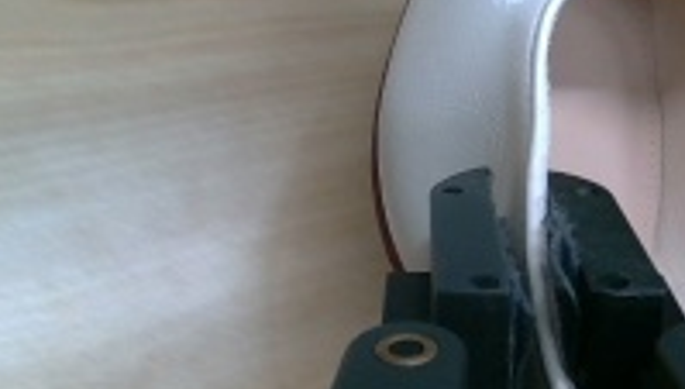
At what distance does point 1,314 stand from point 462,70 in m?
0.103

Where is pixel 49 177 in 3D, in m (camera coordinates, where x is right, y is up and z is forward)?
(-0.061, 0.003, 0.167)

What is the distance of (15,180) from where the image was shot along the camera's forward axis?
0.165 meters

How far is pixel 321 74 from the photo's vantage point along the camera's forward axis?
0.195 m

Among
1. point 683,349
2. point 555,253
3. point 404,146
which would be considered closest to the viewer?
point 683,349

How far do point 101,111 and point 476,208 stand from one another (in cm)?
10.8

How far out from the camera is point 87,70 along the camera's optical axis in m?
0.178

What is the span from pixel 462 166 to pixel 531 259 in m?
0.029

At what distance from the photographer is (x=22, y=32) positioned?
6.94 inches

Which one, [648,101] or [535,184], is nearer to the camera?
[535,184]

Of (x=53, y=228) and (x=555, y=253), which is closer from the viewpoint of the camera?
(x=555, y=253)

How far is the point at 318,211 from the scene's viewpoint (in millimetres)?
183

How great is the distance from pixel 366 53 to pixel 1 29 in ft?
0.278

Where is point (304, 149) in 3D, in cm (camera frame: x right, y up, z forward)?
(-0.9, 1.1, 18.7)

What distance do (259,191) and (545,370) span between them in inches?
4.17

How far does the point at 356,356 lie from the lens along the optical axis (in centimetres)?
7.4

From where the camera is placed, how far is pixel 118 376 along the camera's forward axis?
6.23 inches

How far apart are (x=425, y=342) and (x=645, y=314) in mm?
25

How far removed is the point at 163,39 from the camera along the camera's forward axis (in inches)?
7.30

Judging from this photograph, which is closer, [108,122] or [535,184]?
[535,184]

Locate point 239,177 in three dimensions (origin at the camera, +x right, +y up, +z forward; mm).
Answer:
(-23, 4, 180)

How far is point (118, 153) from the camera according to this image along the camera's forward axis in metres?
0.174

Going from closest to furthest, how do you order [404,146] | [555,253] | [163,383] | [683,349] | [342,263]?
[683,349] → [555,253] → [404,146] → [163,383] → [342,263]
